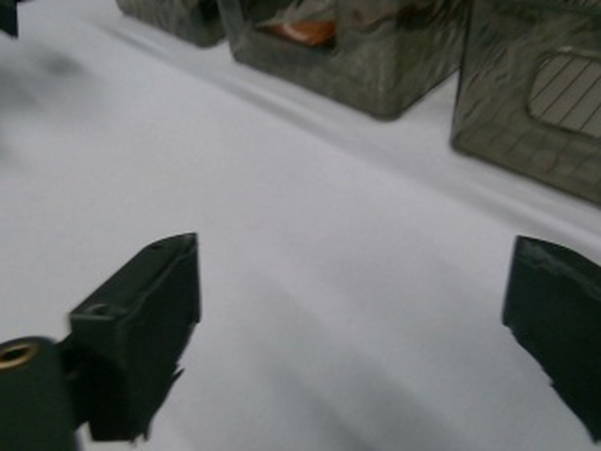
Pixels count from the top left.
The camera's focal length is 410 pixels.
Estimate the camera's range to the surface at (554, 85). Write numbers in words.
=> Six inches
How much distance lies between the surface at (434, 123) and the surface at (419, 320), point to point? Write numbers in words.
=> Five inches
Please verify whether the lens is less than 6.2 inches from the surface at (74, 115). Yes or no?
=> No
